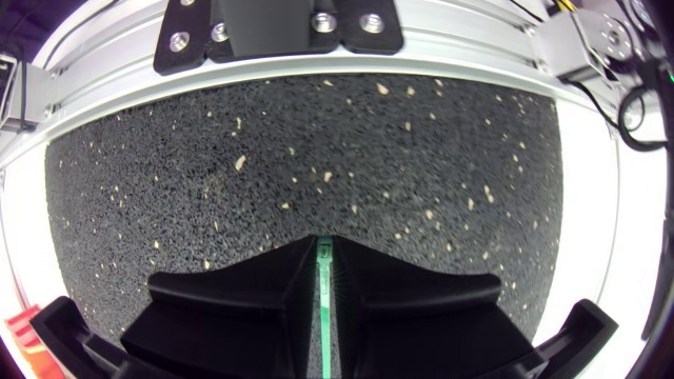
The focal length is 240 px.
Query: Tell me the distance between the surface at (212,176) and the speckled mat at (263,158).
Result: Approx. 3.7 cm.
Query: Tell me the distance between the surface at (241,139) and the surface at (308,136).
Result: Approx. 4.3 cm.
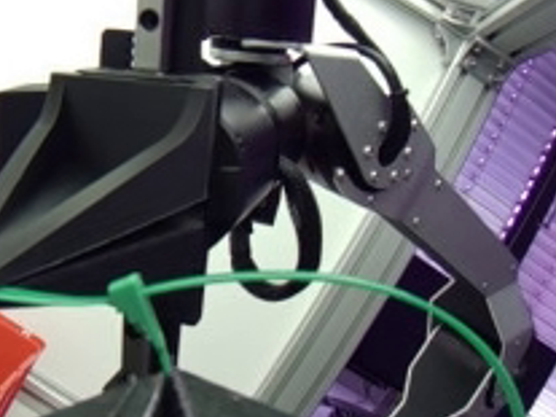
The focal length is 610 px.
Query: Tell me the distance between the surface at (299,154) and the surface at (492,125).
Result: Approx. 249.8 cm.
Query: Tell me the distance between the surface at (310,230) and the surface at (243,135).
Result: Approx. 6.1 cm.
